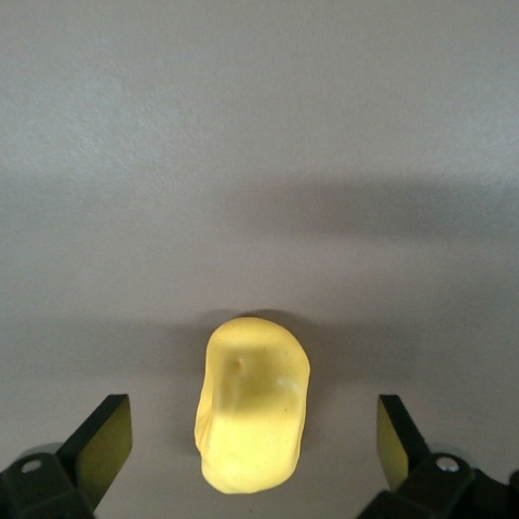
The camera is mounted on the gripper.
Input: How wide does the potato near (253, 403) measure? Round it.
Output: roughly 5 centimeters
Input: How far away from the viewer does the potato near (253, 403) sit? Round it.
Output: I'd say 18 centimeters.
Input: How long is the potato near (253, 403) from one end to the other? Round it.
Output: 8 centimeters or so.
